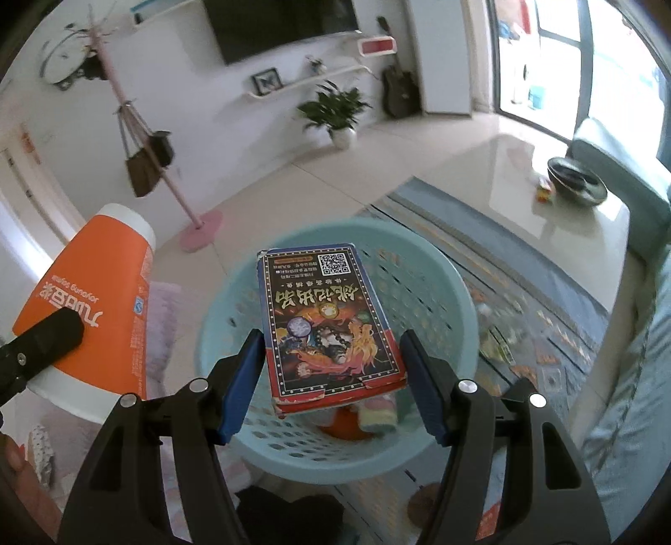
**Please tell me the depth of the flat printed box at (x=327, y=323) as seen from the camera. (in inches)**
4.8 inches

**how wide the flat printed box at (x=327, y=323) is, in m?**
0.060 metres

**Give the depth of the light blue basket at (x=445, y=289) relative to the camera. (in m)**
0.215 metres

